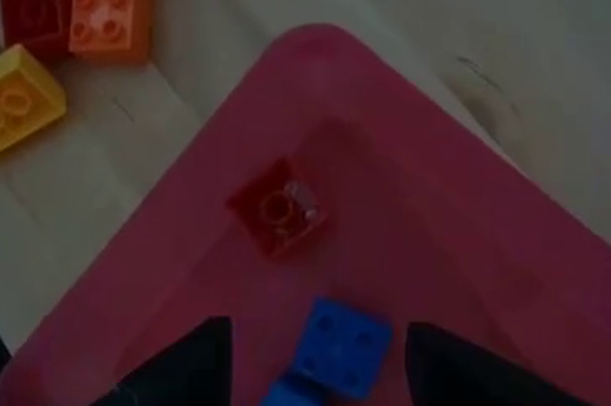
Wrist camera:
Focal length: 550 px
1. Counting the small blue block at pixel (344, 343) and the yellow brick at pixel (5, 99), how many lie further right in the image than the yellow brick at pixel (5, 99): none or one?
One.
2. After img = np.fliplr(img), which side of the small blue block at pixel (344, 343) is the yellow brick at pixel (5, 99) on, right or left?
Right.
